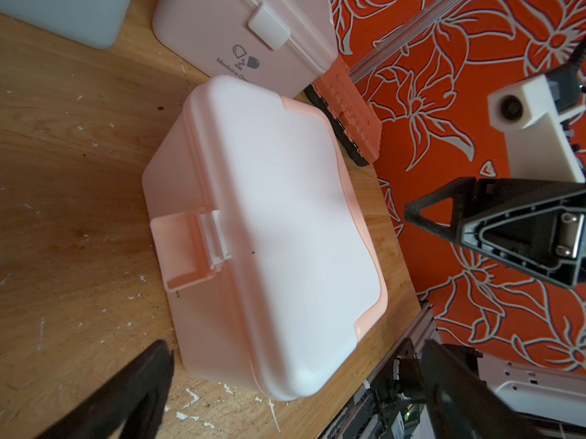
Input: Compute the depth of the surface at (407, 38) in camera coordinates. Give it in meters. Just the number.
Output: 0.711
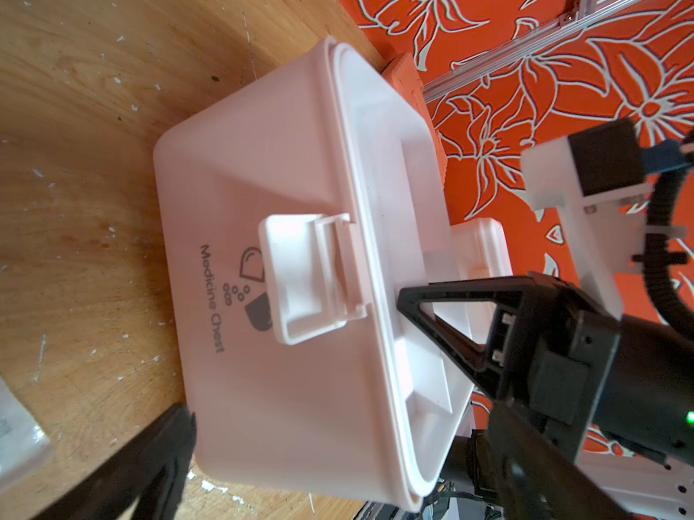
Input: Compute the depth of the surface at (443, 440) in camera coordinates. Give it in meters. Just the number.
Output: 0.196
